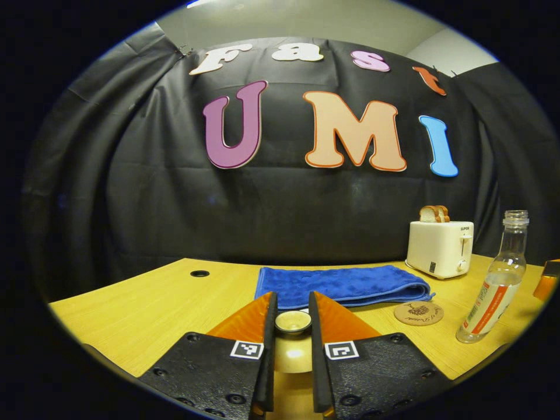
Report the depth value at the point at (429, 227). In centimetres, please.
36.7 centimetres, roughly.
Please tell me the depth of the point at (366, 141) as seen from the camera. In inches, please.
Close to 19.5 inches.
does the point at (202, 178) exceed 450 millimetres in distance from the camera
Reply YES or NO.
YES
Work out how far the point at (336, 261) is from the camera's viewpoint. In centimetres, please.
54.7 centimetres from the camera.
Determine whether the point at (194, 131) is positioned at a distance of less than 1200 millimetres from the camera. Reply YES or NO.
YES
